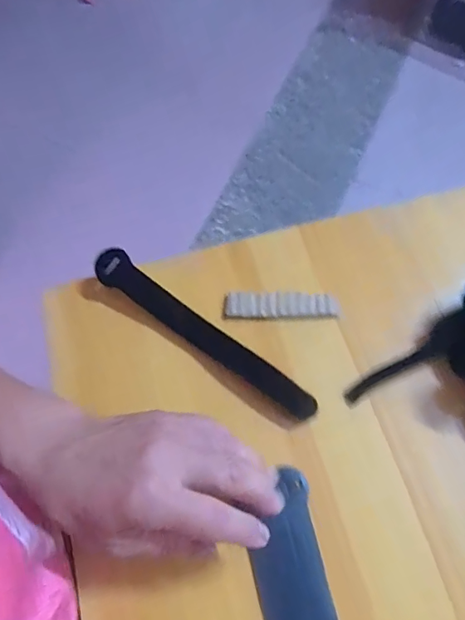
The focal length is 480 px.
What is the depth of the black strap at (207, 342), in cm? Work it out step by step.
Edges: (98, 255), (308, 418)
Physical span ≈ 19.6 cm
Span in the image = √((308 - 98)² + (418 - 255)²) = 266 px
Depth = focal length × physical span / span in the image = 480 × 19.6 / 266 = 35.4 cm
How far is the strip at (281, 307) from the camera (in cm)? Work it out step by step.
Edges: (223, 305), (338, 305)
Physical span ≈ 8.8 cm
Span in the image = 338 - 223 = 115 px
Depth = focal length × physical span / span in the image = 480 × 8.8 / 115 = 36.7 cm
